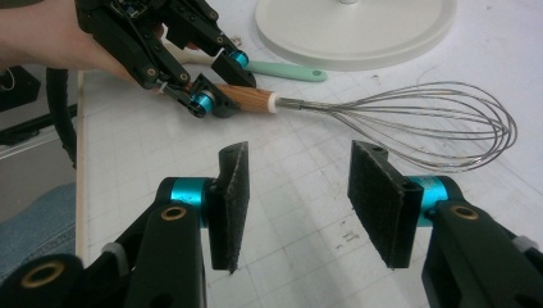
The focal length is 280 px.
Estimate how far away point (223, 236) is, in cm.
7.7
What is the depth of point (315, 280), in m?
0.155
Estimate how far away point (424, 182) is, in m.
0.081
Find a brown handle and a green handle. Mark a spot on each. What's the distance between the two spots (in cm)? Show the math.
Brown handle: at (255, 99), depth ≈ 22.0 cm
Green handle: at (286, 71), depth ≈ 25.7 cm
Gap across the image ≈ 4.2 cm
Depth gap = 25.7 - 22.0 = 3.7 cm
Total distance = sqrt(gap across the image^2 + depth gap^2) = sqrt(4.2^2 + 3.7^2) = 5.6 cm
